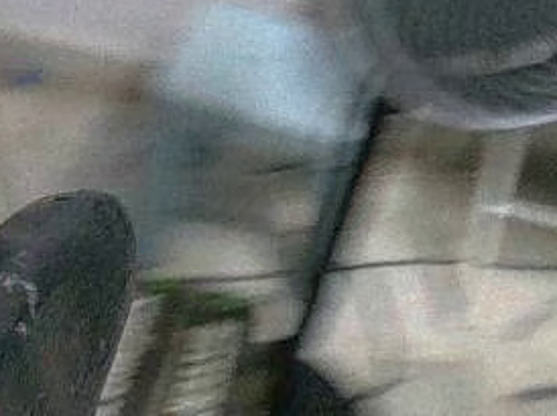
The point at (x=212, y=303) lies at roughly 897 mm from the camera.
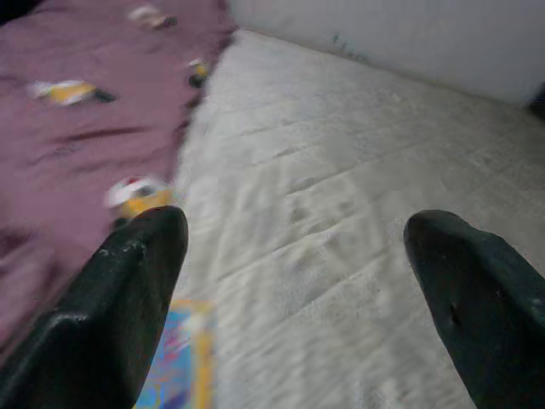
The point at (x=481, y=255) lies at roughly 68 mm from the camera.
